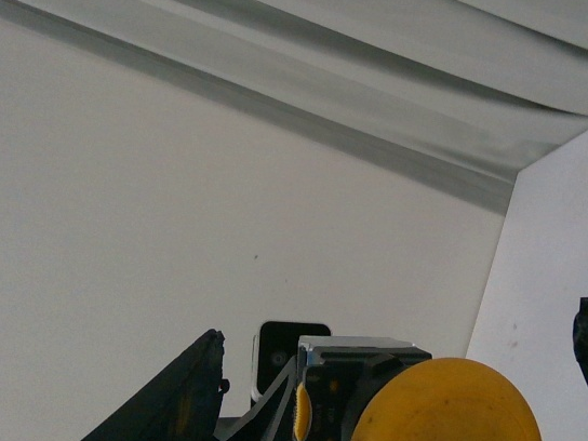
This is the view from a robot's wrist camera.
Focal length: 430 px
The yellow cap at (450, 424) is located 1.3 inches from the end effector's fingertips.
